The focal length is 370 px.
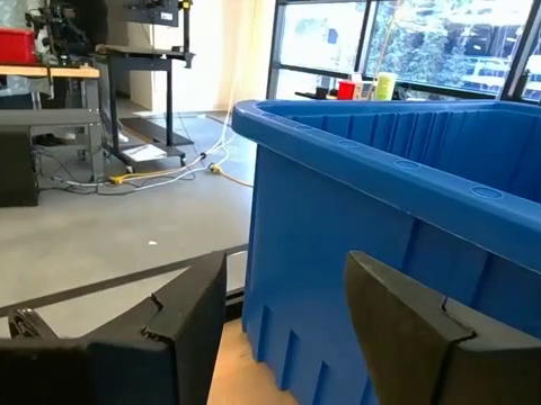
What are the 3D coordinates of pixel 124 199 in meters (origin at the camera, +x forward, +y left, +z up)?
(2.585, 1.058, 0.020)

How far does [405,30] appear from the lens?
3980mm

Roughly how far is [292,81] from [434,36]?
2.059 meters

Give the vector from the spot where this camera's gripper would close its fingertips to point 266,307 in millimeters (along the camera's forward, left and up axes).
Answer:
(155, 8, -57)

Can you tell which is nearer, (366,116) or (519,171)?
(366,116)

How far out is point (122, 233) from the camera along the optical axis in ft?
6.964

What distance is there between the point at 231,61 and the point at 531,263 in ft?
18.527

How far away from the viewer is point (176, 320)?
6.4 cm

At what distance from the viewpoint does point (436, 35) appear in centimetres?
373.9

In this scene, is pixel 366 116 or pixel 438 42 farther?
pixel 438 42

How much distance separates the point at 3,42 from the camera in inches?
83.27

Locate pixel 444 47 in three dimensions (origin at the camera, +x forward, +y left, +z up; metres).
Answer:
(3.703, -1.728, 1.541)

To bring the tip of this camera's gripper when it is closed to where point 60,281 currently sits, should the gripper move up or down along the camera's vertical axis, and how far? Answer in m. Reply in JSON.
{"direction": "down", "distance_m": 0.347}

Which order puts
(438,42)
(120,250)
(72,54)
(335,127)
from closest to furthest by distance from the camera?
(335,127)
(120,250)
(72,54)
(438,42)

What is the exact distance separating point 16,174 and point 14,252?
2.126 feet

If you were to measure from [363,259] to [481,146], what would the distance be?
446mm

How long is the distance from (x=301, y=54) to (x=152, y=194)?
134.18 inches

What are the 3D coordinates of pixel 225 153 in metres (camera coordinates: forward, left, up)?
(3.906, 0.482, 0.525)

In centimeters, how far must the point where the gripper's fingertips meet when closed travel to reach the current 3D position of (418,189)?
5.9

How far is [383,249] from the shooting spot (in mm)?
164

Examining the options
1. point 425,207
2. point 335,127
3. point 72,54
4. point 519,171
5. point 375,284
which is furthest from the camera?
point 72,54

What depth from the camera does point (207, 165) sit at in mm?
3448

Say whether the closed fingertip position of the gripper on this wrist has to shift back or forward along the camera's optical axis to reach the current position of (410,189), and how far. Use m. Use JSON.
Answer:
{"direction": "forward", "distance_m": 0.026}

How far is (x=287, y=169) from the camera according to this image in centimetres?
21.0

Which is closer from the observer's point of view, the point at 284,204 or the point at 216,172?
the point at 284,204

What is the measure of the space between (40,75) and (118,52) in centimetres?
68.8

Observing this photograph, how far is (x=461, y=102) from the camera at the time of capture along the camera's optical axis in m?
0.426
